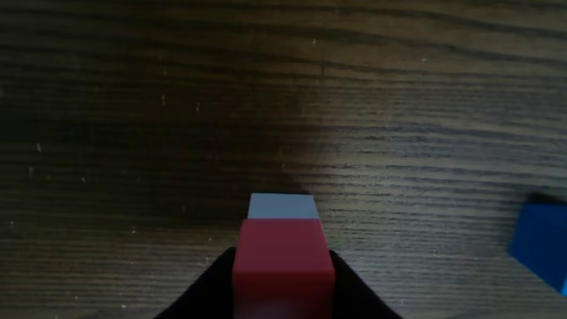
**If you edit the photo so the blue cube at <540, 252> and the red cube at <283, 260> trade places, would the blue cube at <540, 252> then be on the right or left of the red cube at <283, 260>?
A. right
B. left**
B

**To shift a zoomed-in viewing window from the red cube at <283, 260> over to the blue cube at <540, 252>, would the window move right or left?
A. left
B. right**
B

